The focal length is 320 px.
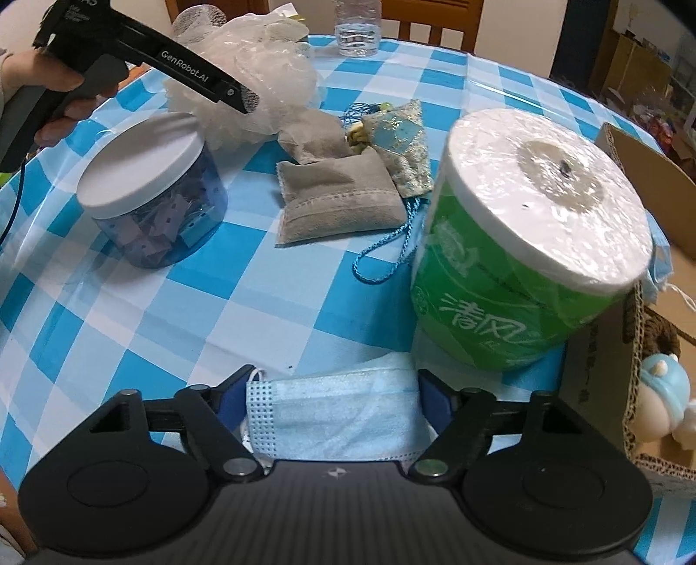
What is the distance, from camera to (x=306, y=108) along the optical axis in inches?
9.18

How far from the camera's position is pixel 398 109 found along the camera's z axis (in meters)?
0.209

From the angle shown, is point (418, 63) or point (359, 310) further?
point (418, 63)

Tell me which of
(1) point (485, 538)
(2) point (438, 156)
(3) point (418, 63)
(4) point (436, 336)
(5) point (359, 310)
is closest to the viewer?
(1) point (485, 538)

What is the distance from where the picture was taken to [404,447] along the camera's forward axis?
0.126 m

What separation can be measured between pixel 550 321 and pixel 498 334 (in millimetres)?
27

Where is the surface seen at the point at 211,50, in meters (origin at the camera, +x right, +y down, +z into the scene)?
(-0.098, -0.193, 0.183)

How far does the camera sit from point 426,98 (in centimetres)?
30.8

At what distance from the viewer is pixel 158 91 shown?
386mm

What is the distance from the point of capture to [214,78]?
0.527 ft

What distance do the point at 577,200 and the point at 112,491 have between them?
156 millimetres

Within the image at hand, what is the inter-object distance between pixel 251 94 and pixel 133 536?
0.797 ft

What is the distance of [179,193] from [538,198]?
189mm

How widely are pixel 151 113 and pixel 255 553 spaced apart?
0.494 meters

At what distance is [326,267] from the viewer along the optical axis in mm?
202

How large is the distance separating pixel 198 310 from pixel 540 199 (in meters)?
0.192

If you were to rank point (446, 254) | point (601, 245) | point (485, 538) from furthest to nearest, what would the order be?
point (446, 254)
point (601, 245)
point (485, 538)

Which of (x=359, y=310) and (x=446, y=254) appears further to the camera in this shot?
(x=359, y=310)

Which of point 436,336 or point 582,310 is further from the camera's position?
point 436,336

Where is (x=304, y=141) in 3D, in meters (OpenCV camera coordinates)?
(-0.024, -0.115, 0.218)

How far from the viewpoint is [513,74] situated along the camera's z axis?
0.366 meters

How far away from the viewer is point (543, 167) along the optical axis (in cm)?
9.9

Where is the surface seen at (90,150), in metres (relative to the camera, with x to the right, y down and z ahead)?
(-0.341, -0.204, 0.315)
